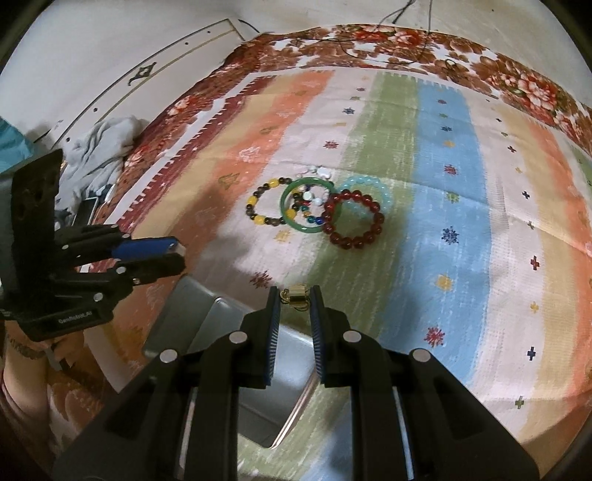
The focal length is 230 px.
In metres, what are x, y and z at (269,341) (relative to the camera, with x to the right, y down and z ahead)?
(-0.010, 0.038, 0.079)

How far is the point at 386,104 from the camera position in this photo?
1.226 ft

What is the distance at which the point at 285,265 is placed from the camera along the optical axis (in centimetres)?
25.3

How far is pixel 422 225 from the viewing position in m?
0.24

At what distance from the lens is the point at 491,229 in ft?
0.68

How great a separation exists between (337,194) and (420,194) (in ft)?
0.37

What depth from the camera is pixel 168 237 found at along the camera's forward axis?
0.17m

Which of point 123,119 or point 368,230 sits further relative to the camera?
point 123,119

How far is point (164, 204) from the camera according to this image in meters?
0.36

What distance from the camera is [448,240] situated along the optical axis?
0.22 meters

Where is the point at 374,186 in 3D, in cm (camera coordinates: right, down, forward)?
(10.3, -6.9, 27.9)

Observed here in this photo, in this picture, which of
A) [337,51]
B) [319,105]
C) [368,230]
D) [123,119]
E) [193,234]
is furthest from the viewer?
[337,51]

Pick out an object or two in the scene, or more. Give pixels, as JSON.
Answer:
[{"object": "gold ring", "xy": [295, 296]}]

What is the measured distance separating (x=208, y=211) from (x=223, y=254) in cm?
8.7

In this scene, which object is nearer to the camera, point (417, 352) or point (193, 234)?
point (417, 352)

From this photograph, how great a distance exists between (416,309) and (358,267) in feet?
0.25

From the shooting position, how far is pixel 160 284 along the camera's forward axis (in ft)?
0.87

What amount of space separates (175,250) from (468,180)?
1.191 feet
